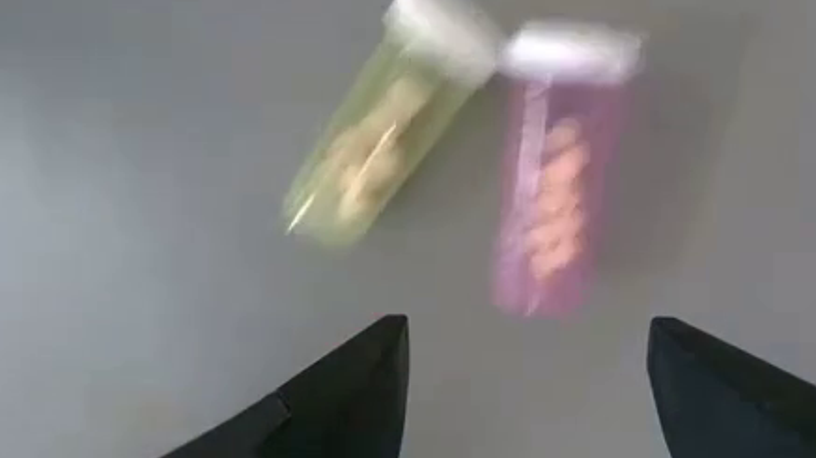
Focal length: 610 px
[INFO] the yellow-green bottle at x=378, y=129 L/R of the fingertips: Left
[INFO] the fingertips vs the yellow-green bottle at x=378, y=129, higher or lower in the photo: Lower
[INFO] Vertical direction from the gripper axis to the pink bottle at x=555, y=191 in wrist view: Up
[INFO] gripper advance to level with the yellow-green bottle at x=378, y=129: 5.7 cm
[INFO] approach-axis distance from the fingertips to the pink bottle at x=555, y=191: 5.9 cm
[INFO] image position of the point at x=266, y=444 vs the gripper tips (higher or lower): Lower
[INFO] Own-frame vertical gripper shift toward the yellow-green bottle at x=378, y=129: Up
